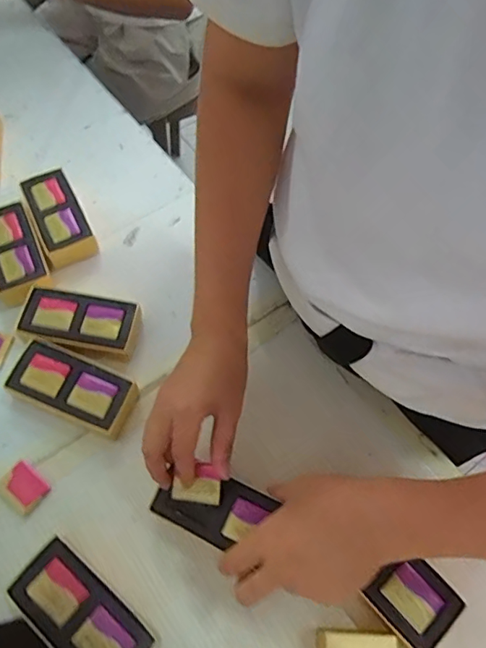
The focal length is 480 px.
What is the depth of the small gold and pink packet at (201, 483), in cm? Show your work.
Endpoints: (171, 486), (221, 485)
Real size ≈ 4.0 cm
Apparent size = √((221 - 171)² + (486 - 485)²) = 50 px
Distance = focal length × real size / apparent size = 480 × 4.0 / 50 = 38.4 cm
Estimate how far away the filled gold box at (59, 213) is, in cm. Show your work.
Endpoints: (44, 172), (76, 262)
Real size ≈ 10.9 cm
Apparent size = √((76 - 44)² + (262 - 172)²) = 96 px
Distance = focal length × real size / apparent size = 480 × 10.9 / 96 = 54.5 cm
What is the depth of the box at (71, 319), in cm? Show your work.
Endpoints: (23, 309), (139, 334)
Real size ≈ 12.1 cm
Apparent size = √((139 - 23)² + (334 - 309)²) = 119 px
Distance = focal length × real size / apparent size = 480 × 12.1 / 119 = 48.8 cm
